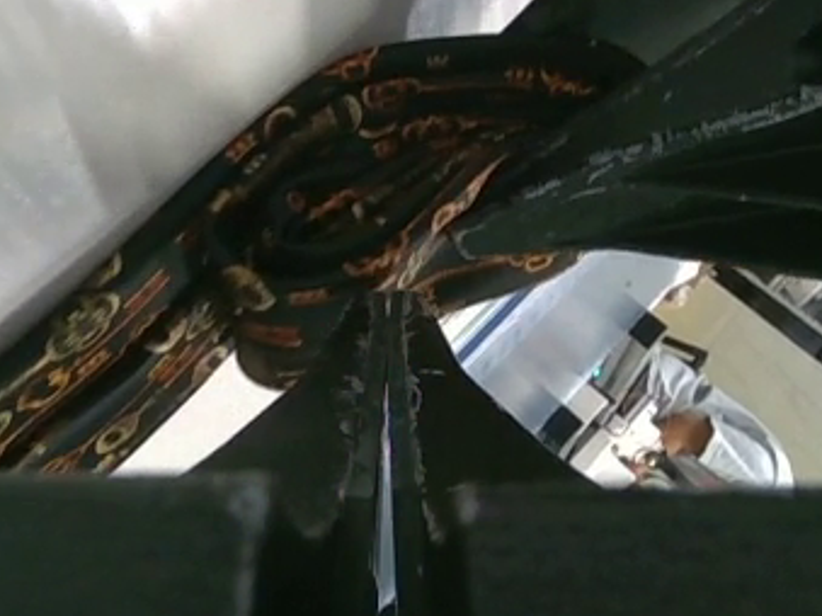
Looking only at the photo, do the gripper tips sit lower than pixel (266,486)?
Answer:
no
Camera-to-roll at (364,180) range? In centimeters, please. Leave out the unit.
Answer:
16.2
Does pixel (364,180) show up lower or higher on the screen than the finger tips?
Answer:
higher
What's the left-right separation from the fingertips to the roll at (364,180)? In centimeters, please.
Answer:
0.3 to the left
